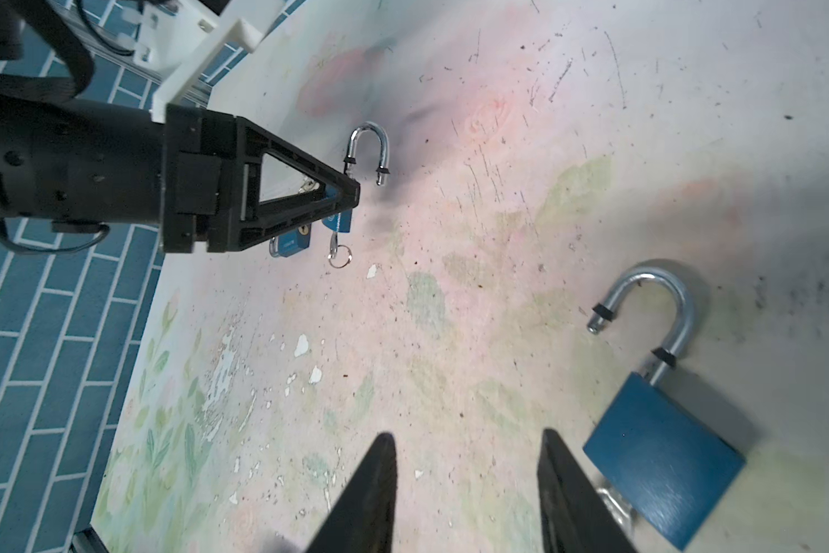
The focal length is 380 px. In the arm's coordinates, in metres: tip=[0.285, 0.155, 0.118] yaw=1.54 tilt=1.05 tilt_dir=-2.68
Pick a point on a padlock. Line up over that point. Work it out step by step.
Padlock: at (660, 457)
Spot straight below the gripper: (593, 431)
Error right in the picture: about 0.025 m
Error up in the picture: about -0.007 m
Picture right, in the arm's axes = (cos(yaw), sin(yaw)) = (cos(1.54), sin(1.54)) = (0.031, 1.000)
Picture up, in the arm's axes = (-sin(yaw), cos(yaw)) = (-1.000, 0.031)
Move = error right * picture right + error up * picture up = 0.025 * (0.031, 1.000) + (-0.007) * (-1.000, 0.031) = (0.008, 0.025) m
New position = tip + move = (0.285, 0.155) + (0.008, 0.025) = (0.293, 0.180) m
Length of the move = sqrt(0.008^2 + 0.025^2) = 0.026 m
Lined up already (within 0.02 m)? 0.026 >= 0.02, so no
